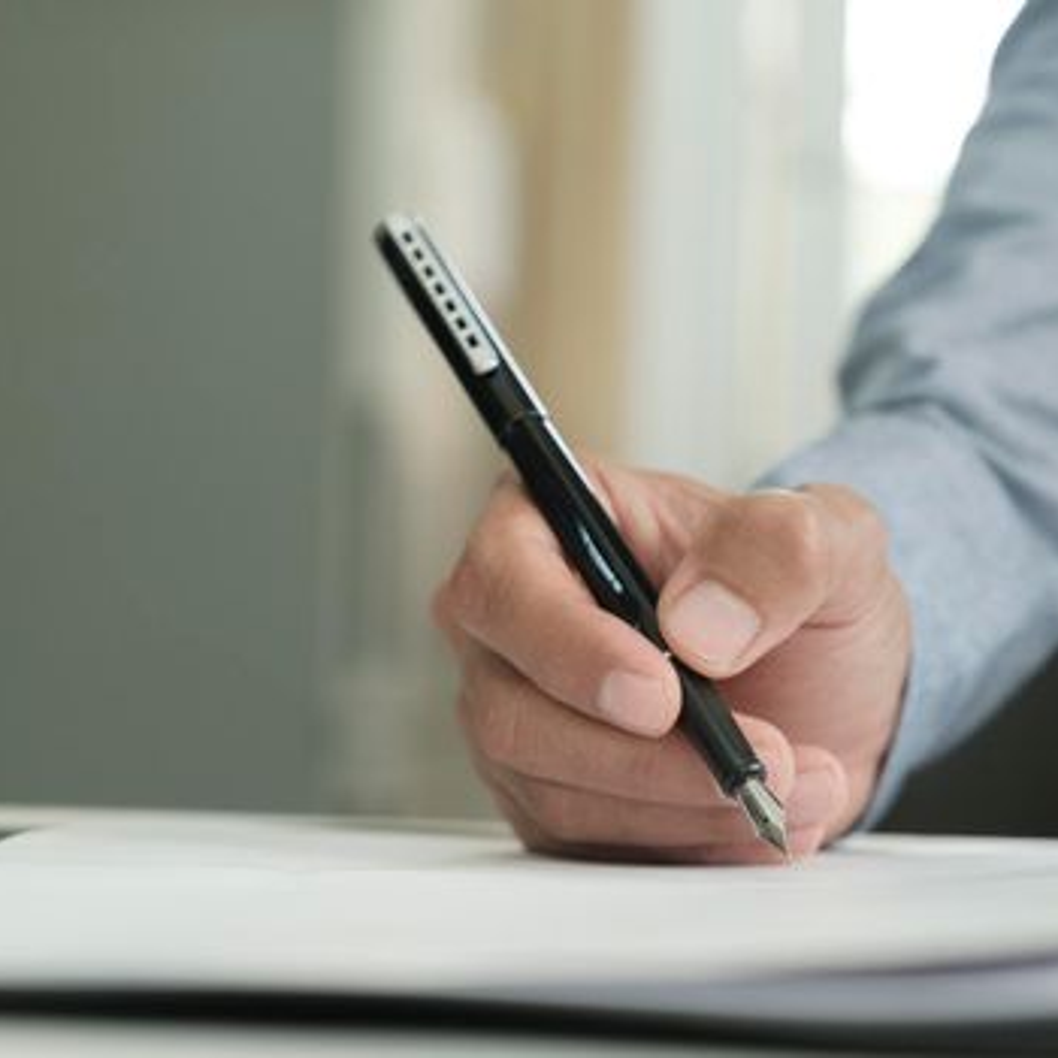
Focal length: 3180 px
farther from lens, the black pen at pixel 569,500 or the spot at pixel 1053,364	The spot at pixel 1053,364
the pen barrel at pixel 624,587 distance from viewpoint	591mm
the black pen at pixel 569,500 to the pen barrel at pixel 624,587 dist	22mm
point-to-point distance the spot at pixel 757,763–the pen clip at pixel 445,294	111mm
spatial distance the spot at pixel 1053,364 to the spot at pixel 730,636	184mm
